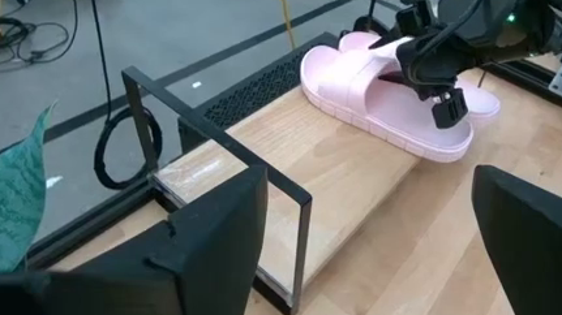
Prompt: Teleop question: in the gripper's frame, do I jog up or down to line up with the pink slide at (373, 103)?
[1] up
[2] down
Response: 2

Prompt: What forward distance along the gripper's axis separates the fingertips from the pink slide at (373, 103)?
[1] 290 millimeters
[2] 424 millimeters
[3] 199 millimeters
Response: 2

